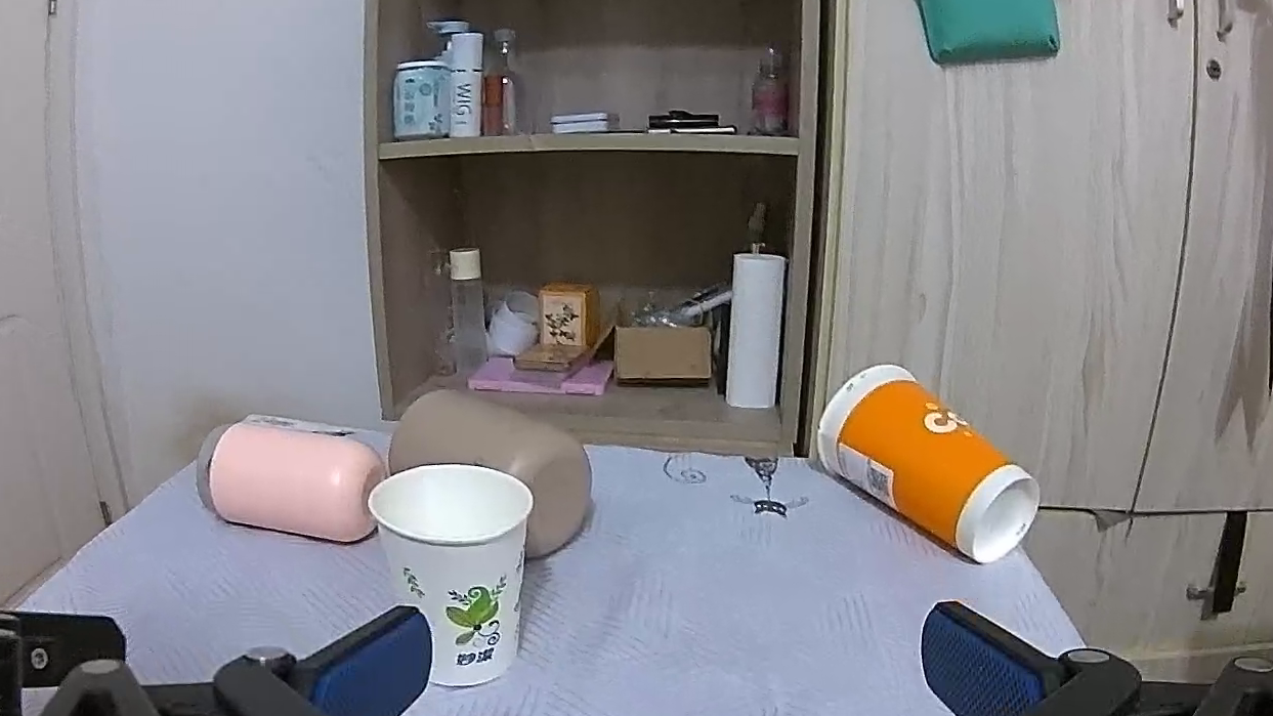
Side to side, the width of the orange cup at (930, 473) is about 70 millimeters.
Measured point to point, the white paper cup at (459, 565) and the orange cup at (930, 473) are 277 millimeters apart.
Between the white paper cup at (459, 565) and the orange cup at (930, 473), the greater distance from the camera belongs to the orange cup.
